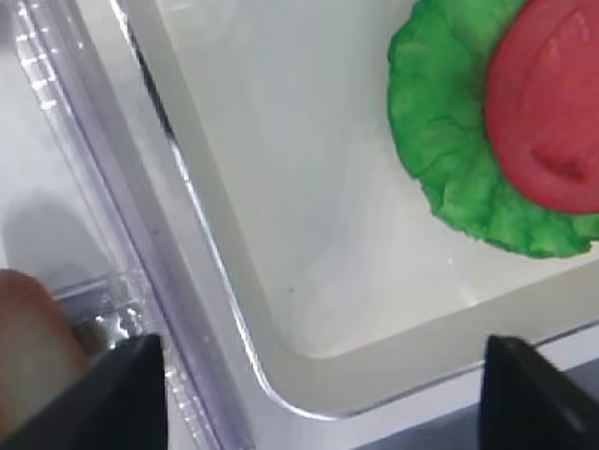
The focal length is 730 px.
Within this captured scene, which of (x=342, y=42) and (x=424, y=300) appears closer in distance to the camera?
(x=342, y=42)

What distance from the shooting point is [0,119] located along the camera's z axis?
0.748ft

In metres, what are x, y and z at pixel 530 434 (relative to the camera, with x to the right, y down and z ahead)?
(0.030, 0.027, 0.097)

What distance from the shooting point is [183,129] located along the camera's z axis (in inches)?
9.24

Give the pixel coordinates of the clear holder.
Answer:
(93, 228)

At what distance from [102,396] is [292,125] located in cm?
15.8

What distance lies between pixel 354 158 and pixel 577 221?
0.262ft

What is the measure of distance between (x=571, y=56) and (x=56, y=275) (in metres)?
0.179

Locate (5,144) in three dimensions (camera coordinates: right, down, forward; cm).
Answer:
(-9.1, -2.5, 23.1)

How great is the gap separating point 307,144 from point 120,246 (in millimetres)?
71

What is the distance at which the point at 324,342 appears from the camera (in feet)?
0.905

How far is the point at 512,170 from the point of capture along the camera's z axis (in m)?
0.232

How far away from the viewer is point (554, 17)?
214 millimetres

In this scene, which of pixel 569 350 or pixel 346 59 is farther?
pixel 569 350

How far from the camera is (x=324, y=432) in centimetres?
29.0

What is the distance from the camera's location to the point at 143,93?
22.7 cm

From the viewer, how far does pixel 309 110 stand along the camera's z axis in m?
0.242

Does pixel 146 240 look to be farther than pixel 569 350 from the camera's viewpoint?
No
